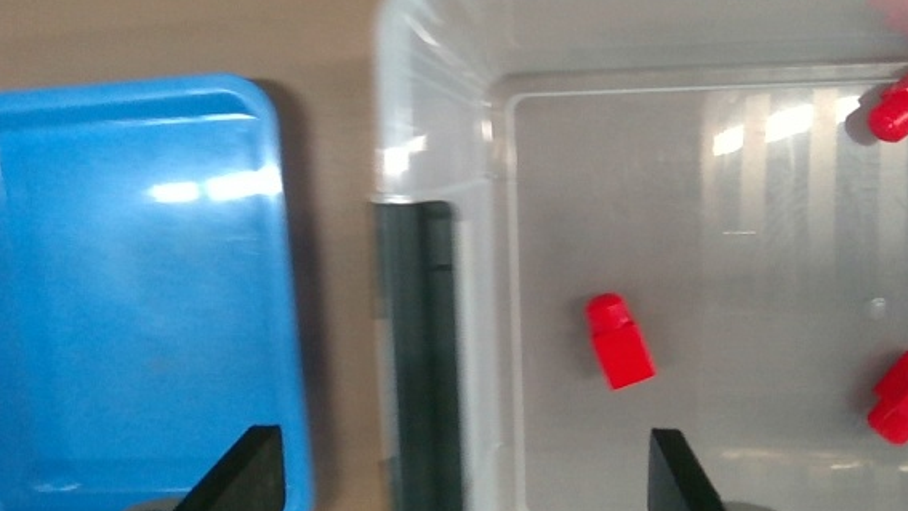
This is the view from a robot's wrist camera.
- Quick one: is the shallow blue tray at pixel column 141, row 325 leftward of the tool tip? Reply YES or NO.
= YES
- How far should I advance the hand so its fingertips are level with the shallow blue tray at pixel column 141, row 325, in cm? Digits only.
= 30.2
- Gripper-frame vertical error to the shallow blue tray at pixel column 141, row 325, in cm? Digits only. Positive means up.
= -3.8
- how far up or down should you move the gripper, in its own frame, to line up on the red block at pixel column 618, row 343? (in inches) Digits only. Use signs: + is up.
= -1.3
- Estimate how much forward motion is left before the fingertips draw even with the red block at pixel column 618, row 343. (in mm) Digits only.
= 234
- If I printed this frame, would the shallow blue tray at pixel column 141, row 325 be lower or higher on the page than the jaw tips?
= higher
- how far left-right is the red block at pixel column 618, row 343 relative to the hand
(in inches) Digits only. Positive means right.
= +3.3
